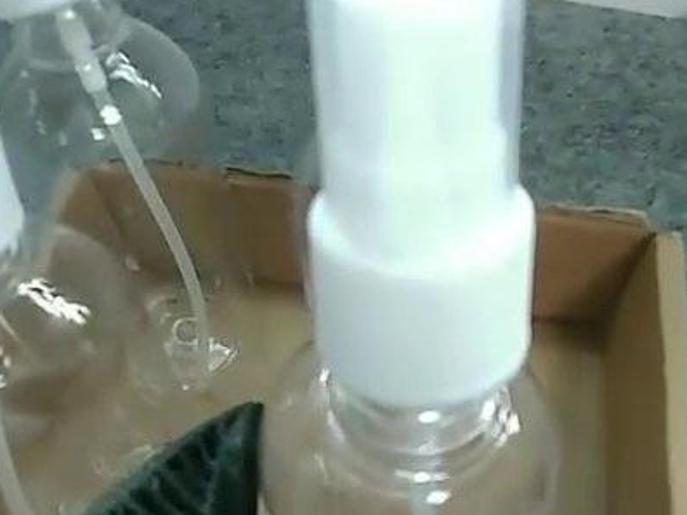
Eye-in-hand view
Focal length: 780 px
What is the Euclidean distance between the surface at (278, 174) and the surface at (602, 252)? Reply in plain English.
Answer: Close to 84mm.
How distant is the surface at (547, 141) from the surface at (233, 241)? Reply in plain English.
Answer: roughly 114mm
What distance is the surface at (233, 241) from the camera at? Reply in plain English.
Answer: Approximately 207mm.
